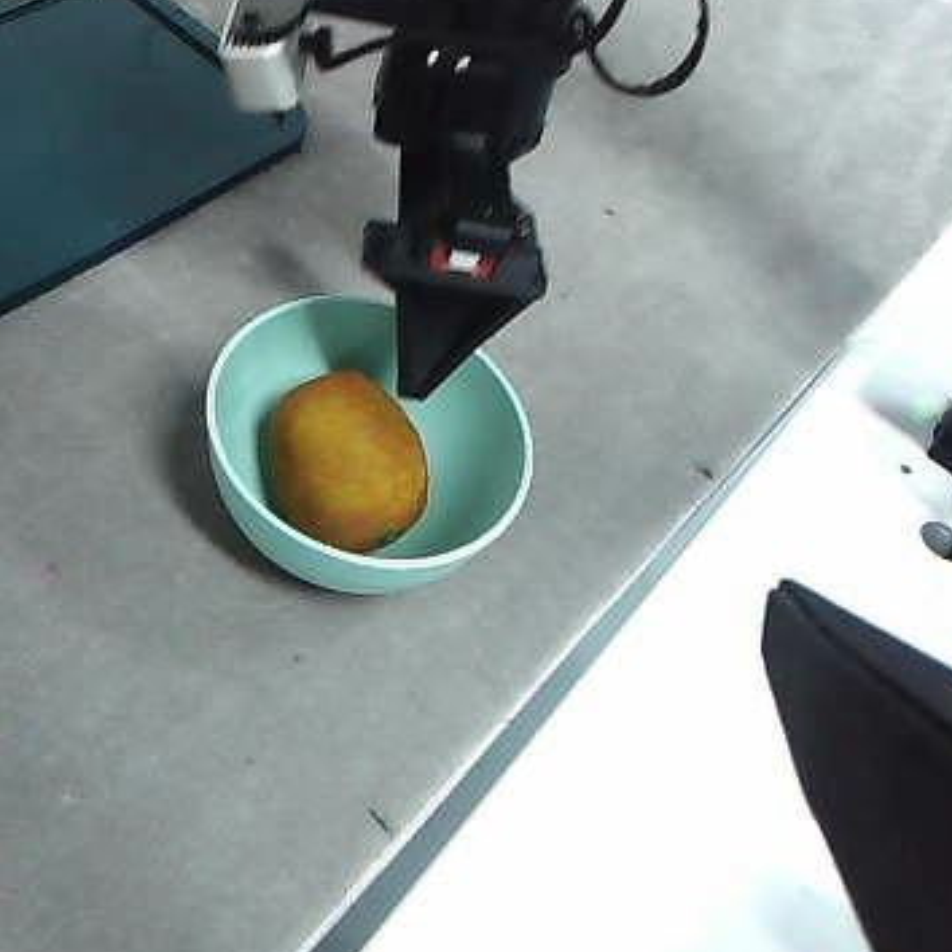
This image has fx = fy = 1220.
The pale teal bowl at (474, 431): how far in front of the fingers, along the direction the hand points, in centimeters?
Approximately 32.1 cm.
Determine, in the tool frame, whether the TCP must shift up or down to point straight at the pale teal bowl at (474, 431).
Down.
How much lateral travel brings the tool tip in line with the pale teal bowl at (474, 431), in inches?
2.3 in right.
